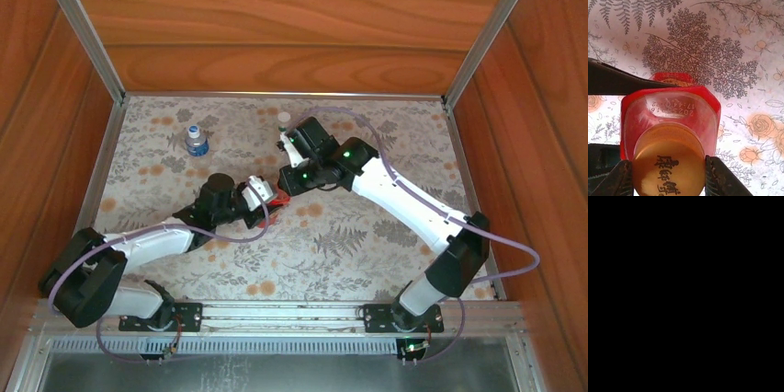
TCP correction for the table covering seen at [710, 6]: 59mm right and 35mm up.
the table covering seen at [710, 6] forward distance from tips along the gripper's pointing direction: 251mm.
